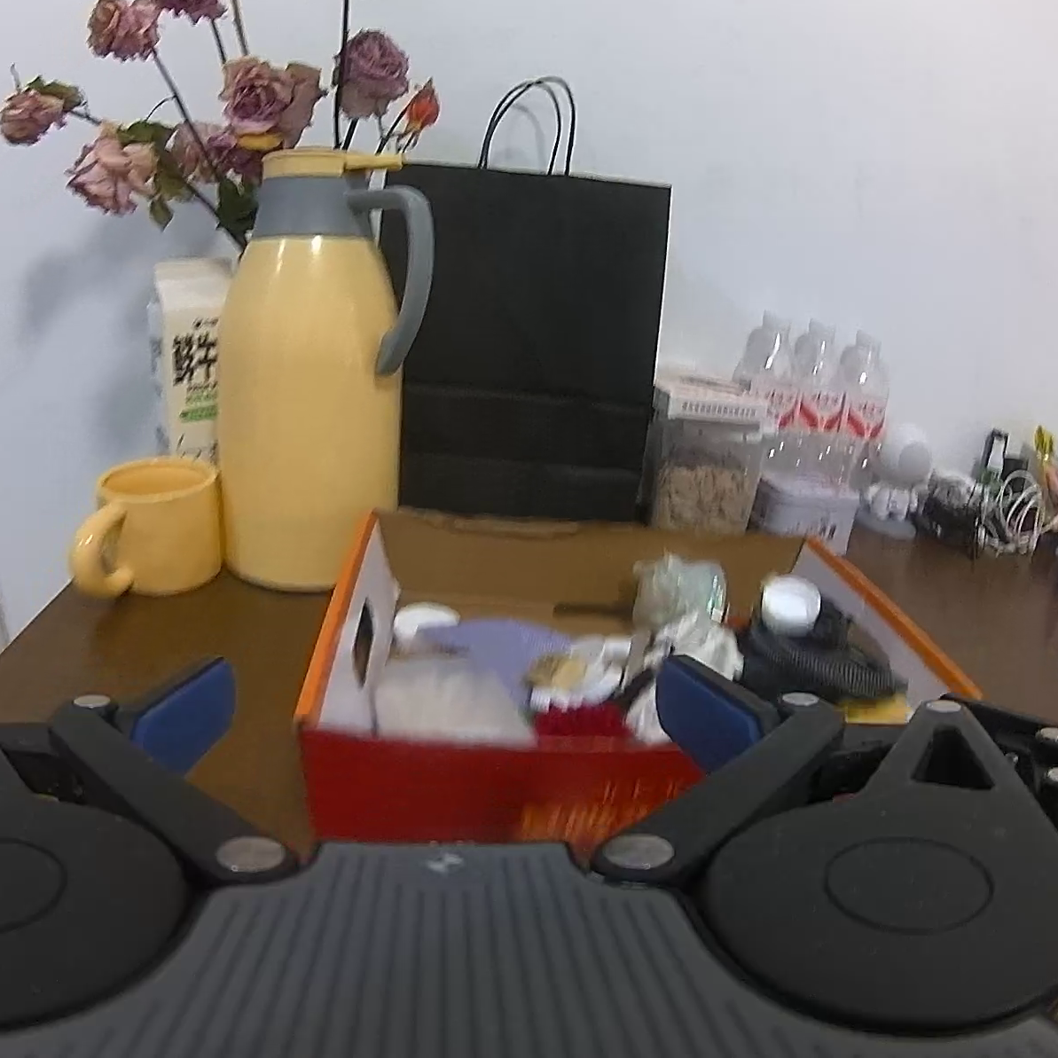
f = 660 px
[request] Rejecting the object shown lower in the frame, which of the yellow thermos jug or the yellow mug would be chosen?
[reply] The yellow thermos jug.
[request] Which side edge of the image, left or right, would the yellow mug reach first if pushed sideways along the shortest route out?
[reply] Left.
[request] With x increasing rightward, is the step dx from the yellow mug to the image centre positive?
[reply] Yes.
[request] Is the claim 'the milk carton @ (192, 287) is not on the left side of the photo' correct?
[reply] No.
